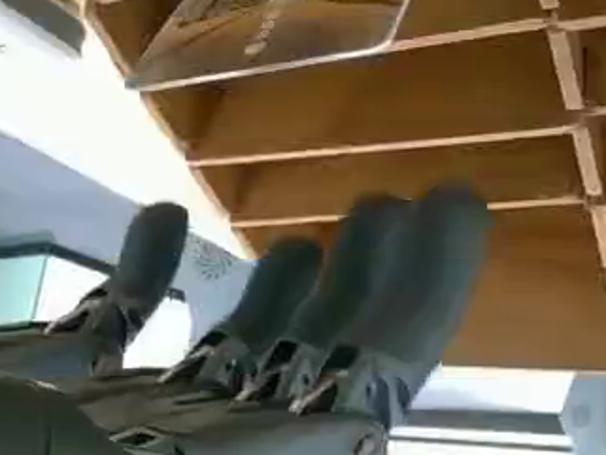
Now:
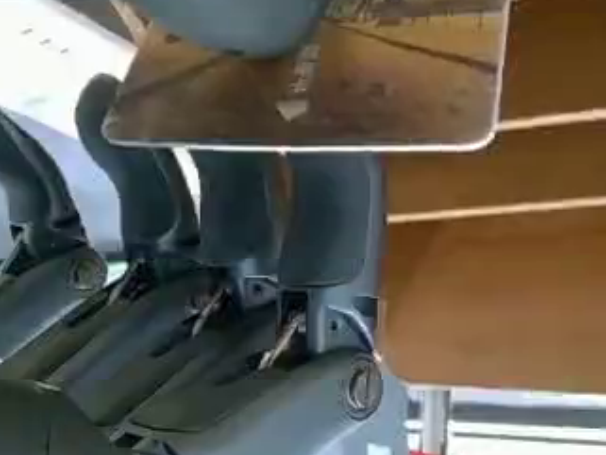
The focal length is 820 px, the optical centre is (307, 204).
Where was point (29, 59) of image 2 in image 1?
out of view
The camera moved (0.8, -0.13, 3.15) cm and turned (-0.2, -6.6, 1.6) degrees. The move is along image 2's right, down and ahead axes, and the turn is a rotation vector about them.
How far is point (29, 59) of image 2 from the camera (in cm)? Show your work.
Same point in image 1: out of view, so can't triangulate
Depth by eye: about 31.3 cm
